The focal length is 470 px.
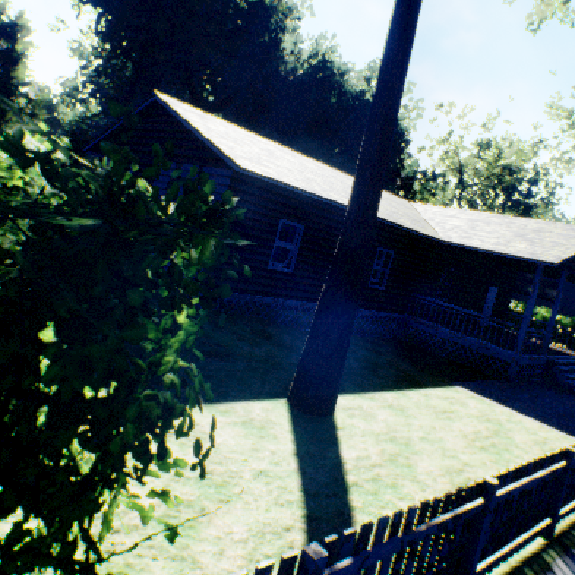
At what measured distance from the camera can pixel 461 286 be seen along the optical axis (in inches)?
885

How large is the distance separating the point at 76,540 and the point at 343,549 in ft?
5.98

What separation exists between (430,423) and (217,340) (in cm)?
528

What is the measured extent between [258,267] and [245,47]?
31.8 m

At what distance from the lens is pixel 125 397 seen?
1836mm

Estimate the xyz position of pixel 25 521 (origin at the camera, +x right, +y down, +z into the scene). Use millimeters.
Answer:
(-1228, 1093, 2429)

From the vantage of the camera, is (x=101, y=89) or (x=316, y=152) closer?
(x=316, y=152)

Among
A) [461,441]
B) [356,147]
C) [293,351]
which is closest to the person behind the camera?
[461,441]

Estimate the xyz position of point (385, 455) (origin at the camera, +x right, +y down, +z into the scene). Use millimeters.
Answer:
(1652, 2762, 7958)

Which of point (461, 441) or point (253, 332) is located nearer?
point (461, 441)

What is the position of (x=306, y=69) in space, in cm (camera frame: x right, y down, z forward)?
(204, -2296, 4726)

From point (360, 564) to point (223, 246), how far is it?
2506 millimetres

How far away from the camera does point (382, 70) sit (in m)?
8.67

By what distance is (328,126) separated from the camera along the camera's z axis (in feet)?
158

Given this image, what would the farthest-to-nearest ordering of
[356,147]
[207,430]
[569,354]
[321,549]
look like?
[356,147]
[569,354]
[207,430]
[321,549]

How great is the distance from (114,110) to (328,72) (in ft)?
168

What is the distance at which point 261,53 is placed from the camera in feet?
145

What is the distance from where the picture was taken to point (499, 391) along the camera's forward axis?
14822 mm

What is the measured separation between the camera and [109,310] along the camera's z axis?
6.19ft

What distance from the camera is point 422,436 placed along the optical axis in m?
9.23

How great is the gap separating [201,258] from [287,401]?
7.46 m

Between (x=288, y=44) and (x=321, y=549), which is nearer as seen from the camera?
(x=321, y=549)

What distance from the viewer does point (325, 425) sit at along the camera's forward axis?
864 cm
